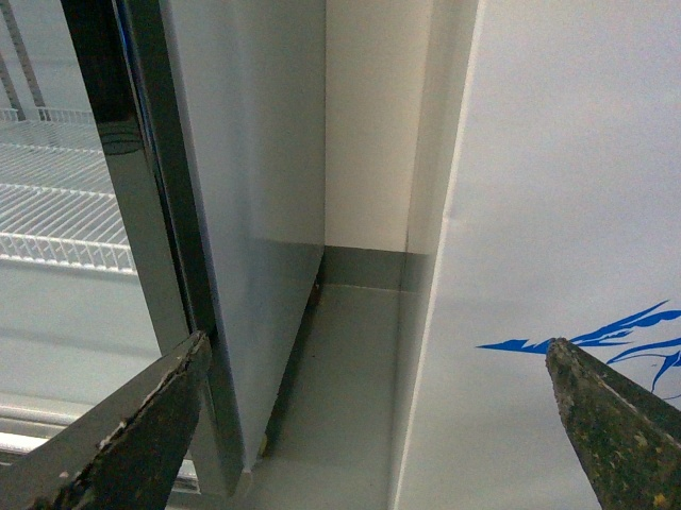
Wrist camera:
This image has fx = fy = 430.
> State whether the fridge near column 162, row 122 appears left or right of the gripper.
left
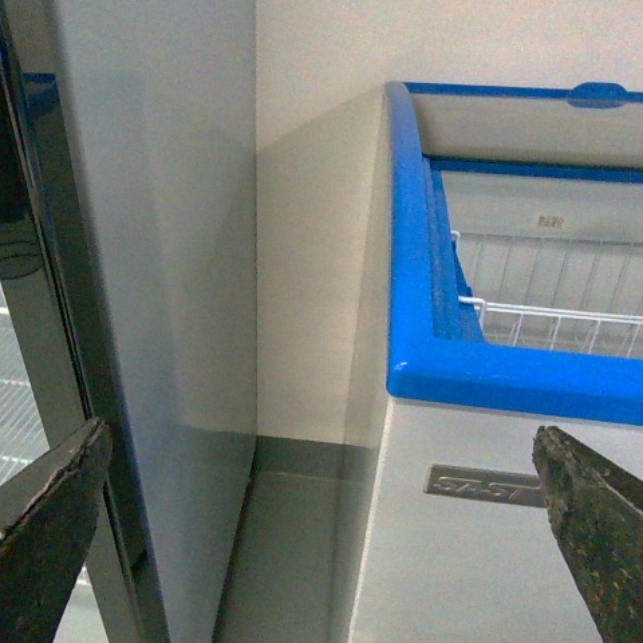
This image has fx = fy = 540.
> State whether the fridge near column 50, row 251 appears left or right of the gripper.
left
